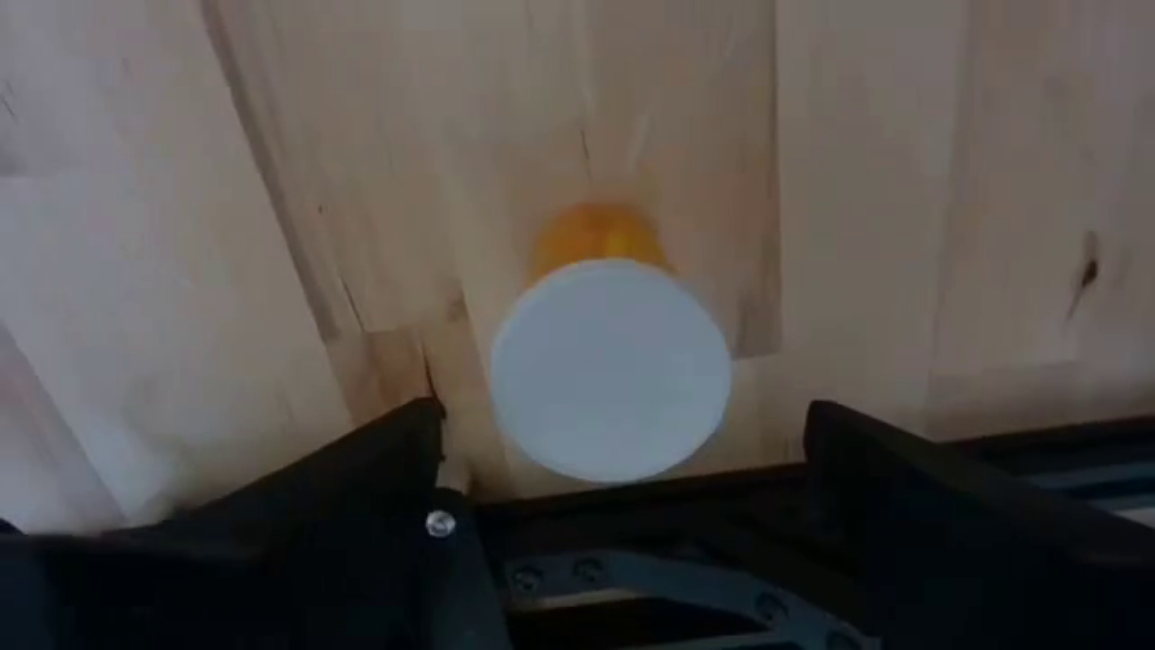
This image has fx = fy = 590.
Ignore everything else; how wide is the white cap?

about 4.7cm

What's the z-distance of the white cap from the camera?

about 11.6cm

